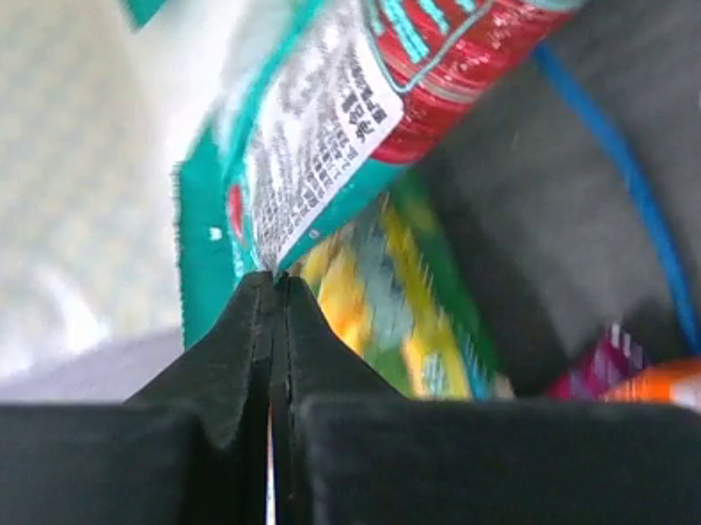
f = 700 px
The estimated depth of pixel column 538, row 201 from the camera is eighteen centimetres.
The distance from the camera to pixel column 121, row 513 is three centimetres.
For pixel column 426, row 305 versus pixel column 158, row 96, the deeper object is pixel column 158, row 96.
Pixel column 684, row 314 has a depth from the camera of sixteen centimetres.
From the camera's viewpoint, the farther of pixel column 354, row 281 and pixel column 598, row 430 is pixel column 354, row 281.
